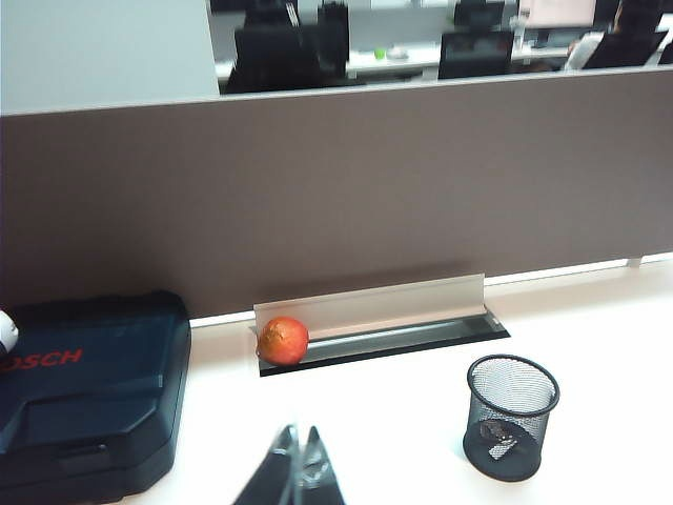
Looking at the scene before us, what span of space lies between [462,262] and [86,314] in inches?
22.17

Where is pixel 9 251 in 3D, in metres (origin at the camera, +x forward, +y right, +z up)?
(0.632, -0.442, 0.002)

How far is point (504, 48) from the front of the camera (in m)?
3.15

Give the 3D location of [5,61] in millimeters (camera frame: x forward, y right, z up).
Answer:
(1624, -1160, 656)

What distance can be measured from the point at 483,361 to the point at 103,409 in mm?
401

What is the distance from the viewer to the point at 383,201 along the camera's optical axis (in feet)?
2.31

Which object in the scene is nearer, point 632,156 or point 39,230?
point 39,230

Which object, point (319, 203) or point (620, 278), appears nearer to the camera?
point (319, 203)

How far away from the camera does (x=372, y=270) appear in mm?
762

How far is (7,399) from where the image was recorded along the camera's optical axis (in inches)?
19.86

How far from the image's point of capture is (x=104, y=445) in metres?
0.46

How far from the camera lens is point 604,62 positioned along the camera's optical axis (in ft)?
9.96

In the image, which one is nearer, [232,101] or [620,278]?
[232,101]

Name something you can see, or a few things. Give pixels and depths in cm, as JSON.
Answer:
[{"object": "dark blue case", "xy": [89, 395], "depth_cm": 50.8}, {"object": "basket", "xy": [511, 416], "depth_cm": 46.0}]

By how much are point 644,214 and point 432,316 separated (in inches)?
15.93

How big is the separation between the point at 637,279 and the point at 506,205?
0.30 m

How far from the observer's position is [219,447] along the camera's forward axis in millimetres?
553

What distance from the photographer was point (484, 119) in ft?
2.21
